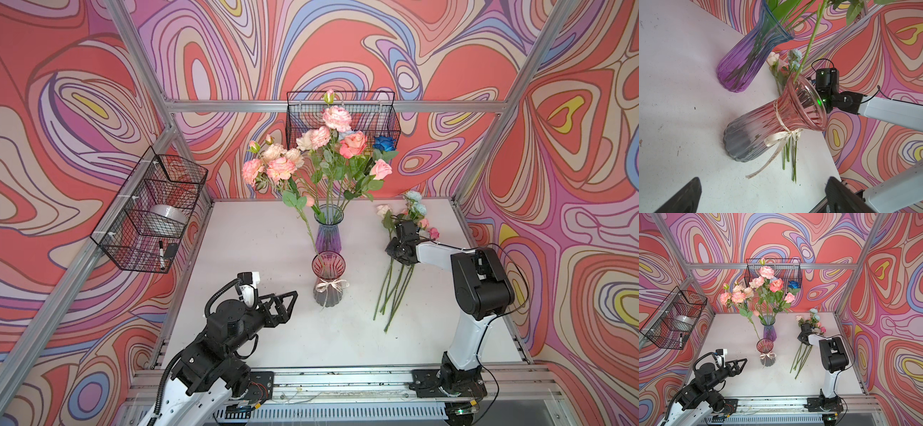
To be level with the pink-and-grey vase at column 769, row 126, the gripper must still advance thirteen centimetres.
With respect to the fingers, the pink-and-grey vase at column 769, row 126 is located on the right.
